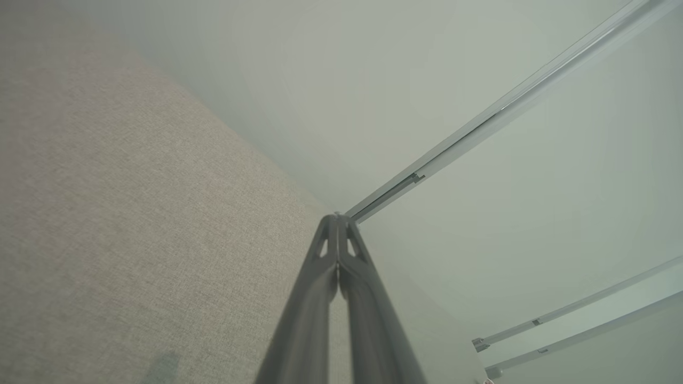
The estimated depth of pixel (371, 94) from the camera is 0.62 m.
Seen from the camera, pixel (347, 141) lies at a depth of 0.69 m.
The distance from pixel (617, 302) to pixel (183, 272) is 1.60 m.
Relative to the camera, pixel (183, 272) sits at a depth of 0.20 m.
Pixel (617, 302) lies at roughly 1.04 m from the camera.
